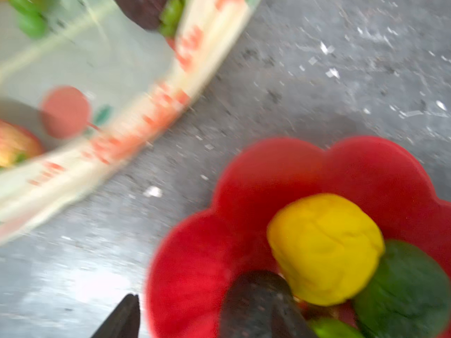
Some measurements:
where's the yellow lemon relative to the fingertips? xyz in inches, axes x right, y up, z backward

(3.0, 0.2, -2.1)

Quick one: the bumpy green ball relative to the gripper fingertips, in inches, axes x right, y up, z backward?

(5.2, -1.1, -2.4)

